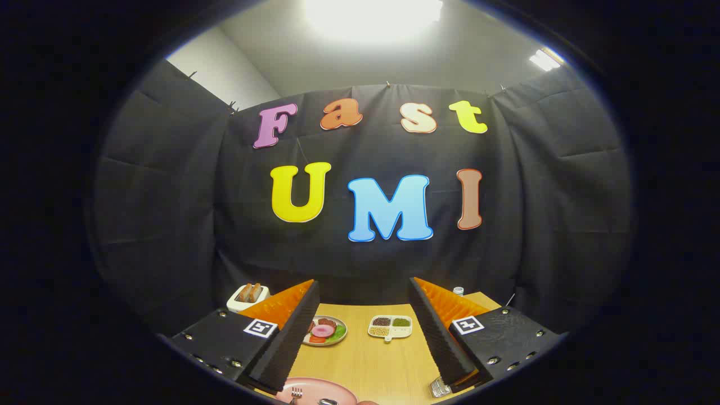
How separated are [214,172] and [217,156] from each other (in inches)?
4.13

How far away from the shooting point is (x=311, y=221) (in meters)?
0.698

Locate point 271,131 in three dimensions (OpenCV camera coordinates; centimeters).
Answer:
(-44.4, -40.4, 71.3)

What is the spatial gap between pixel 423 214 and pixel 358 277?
39.6 centimetres

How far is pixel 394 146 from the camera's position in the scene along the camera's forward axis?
0.719 m

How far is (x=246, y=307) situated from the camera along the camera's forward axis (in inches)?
13.64

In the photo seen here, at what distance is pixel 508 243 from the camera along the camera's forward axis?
0.674 meters

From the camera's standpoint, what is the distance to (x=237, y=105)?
698 mm

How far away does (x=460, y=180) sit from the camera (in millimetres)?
710

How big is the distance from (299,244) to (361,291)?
342 mm

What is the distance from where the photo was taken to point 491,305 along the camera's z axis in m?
0.534

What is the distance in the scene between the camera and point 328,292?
0.684m

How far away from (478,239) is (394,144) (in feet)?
2.029

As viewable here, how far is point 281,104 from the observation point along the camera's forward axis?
72.0 cm

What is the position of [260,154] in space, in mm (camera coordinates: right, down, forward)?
(-486, -273, 706)

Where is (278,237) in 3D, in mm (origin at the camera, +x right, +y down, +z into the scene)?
(-364, 153, 688)

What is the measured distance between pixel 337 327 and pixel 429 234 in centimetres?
54.6

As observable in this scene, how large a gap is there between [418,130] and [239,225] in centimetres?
95.1
